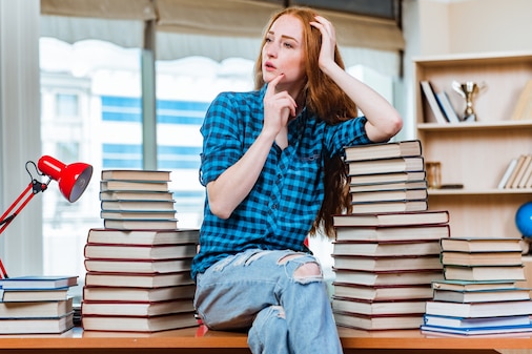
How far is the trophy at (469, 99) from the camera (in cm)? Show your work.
Edge pixels: (468, 81), (468, 122)
Real size ≈ 24.3 cm
Apparent size = 122 - 81 = 41 px
Focal length ≈ 870 px
Depth = focal length * real size / apparent size = 870 * 24.3 / 41 = 515.6 cm
